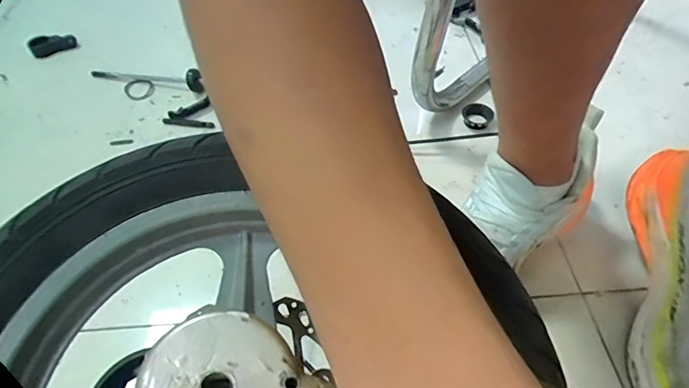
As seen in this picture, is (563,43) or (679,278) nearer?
(563,43)

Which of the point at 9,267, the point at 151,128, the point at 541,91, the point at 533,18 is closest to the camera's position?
the point at 9,267

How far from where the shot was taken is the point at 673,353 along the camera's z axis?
14.75 inches

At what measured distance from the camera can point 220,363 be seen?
0.532ft

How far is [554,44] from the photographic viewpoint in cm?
26.1

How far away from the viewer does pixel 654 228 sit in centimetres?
43.2

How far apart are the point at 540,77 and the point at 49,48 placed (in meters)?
0.734

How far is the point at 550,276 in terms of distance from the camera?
19.09 inches

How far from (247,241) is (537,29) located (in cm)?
19.2

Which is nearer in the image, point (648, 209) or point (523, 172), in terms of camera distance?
point (523, 172)

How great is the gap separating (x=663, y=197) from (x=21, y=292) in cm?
48.9

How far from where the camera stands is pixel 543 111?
30.7 centimetres

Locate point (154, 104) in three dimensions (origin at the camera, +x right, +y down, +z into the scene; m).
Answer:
(-0.268, -0.126, 0.658)

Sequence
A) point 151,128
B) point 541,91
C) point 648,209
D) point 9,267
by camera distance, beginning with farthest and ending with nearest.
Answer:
point 151,128 > point 648,209 > point 541,91 > point 9,267

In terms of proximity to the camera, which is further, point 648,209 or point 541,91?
point 648,209

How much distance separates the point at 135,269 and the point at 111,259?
13 millimetres

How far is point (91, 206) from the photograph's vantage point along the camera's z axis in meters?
0.224

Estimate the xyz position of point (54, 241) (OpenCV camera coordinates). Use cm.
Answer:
(-13.5, 2.2, 21.7)

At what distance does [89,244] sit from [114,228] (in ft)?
0.042

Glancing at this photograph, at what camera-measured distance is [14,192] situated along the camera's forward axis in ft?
2.036

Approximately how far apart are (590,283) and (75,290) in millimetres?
458

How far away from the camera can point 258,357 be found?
164mm

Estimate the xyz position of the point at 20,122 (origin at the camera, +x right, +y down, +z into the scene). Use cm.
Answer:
(-44.0, -9.7, 63.2)
